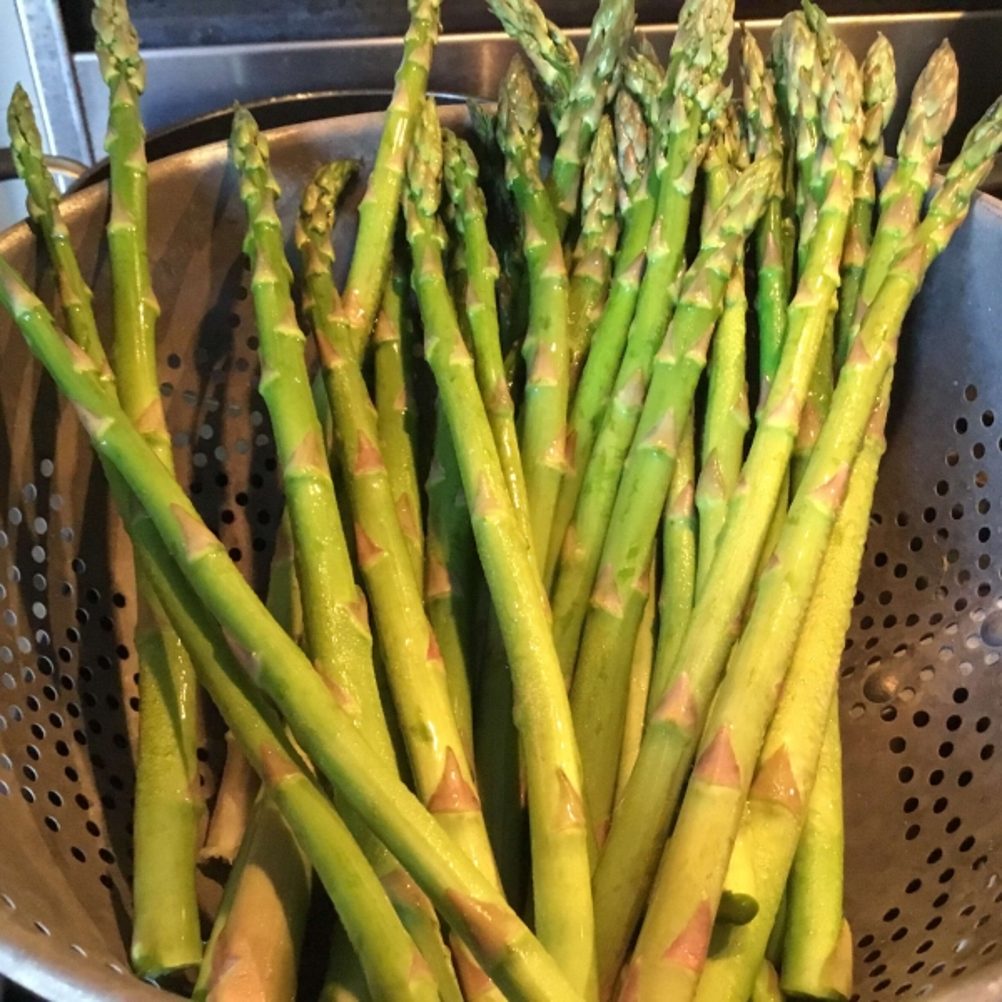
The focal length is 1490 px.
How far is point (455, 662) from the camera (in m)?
0.30
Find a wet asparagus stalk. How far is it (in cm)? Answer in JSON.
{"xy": [513, 600], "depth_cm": 28.5}
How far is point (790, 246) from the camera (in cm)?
35.5
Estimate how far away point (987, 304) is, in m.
0.34
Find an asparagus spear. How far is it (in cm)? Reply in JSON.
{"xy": [152, 635], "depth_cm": 29.7}
